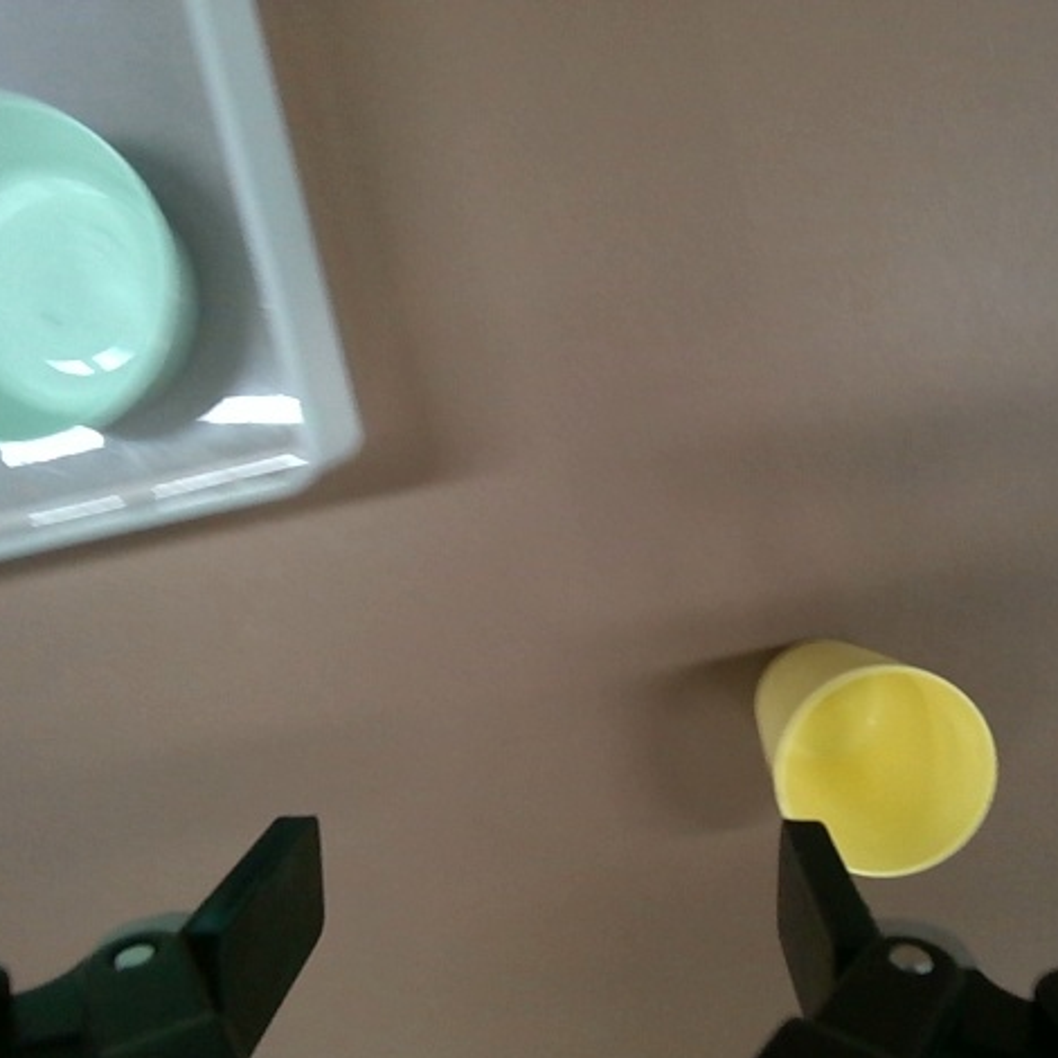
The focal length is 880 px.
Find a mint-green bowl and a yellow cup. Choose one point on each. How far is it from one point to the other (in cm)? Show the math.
Mint-green bowl: pixel (34, 282), depth ≈ 34.6 cm
Yellow cup: pixel (879, 752), depth ≈ 35.4 cm
Difference in the image plane ≈ 38.9 cm
Depth difference = 35.4 − 34.6 = 0.8 cm
Straight-line distance = √(difference in the image plane² + depth difference²) = √(38.9² + 0.8²) = 38.9 cm
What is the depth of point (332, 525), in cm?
36.2
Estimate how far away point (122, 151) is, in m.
0.342
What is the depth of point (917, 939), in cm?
11.0
